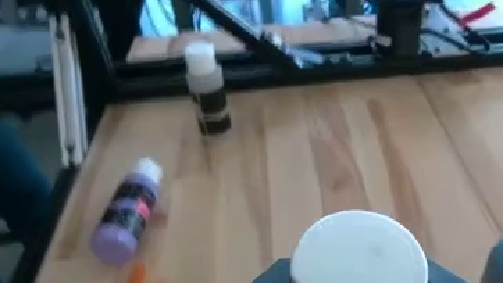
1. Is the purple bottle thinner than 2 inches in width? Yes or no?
yes
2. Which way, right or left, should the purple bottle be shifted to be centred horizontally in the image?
right
